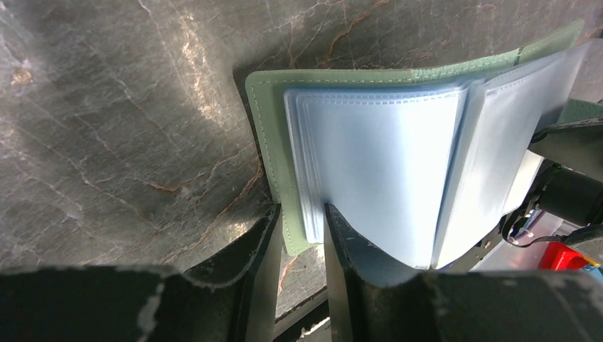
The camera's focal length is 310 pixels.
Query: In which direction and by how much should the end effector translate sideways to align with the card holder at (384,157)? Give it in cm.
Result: 3.1 to the right
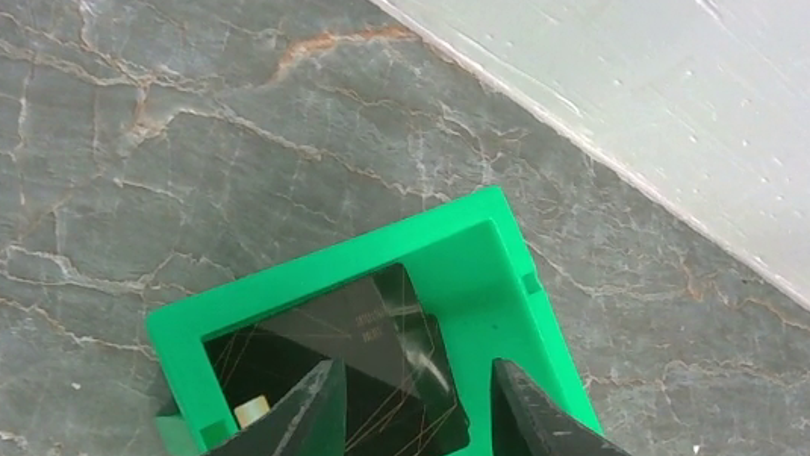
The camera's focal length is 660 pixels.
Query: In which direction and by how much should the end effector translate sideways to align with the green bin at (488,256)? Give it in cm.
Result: 2.3 to the right
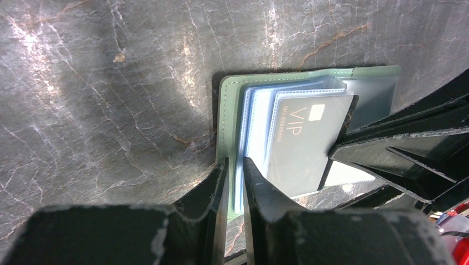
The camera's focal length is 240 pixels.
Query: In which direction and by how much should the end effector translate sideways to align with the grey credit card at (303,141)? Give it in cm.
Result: 4.4 to the right
